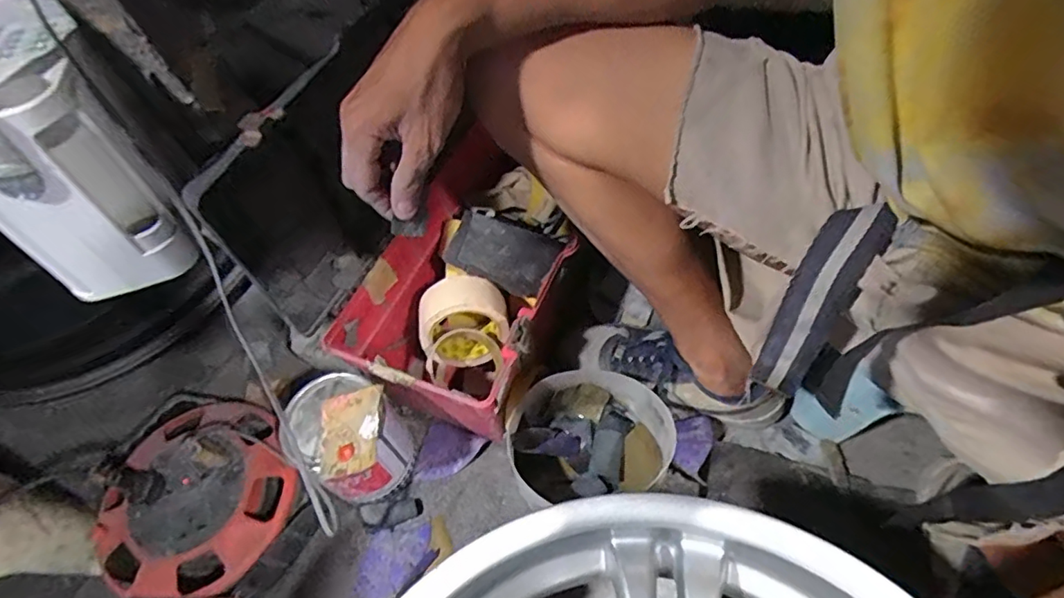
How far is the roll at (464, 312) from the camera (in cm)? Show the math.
Endpoints: (465, 274), (464, 367)
Real size: about 10.5 cm
Size in pixels = sqrt((465 - 464)^2 + (367 - 274)^2) = 93 px
Focal length: about 550 px
Distance = focal length * real size / size in pixels = 550 * 10.5 / 93 = 62.1 cm
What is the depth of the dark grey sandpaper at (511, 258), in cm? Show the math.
Endpoints: (457, 228), (549, 271)
Real size: about 12.2 cm
Size in pixels = sqrt((549 - 457)^2 + (271 - 228)^2) = 102 px
Distance = focal length * real size / size in pixels = 550 * 12.2 / 102 = 65.8 cm
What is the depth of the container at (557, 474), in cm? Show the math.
Endpoints: (504, 437), (676, 437)
Real size: about 18.5 cm
Size in pixels = 676 - 504 = 172 px
Distance = focal length * real size / size in pixels = 550 * 18.5 / 172 = 59.2 cm
